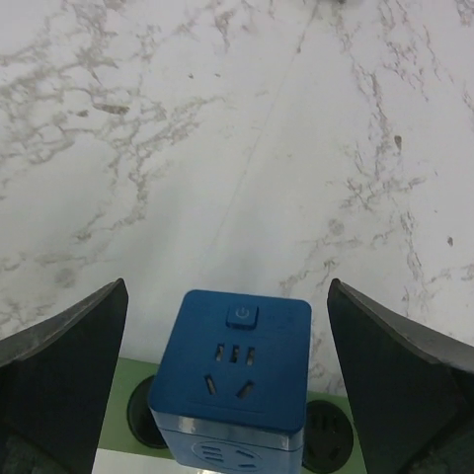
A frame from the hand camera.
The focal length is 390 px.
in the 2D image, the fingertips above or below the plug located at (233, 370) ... above
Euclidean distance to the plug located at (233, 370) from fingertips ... 3.1 cm
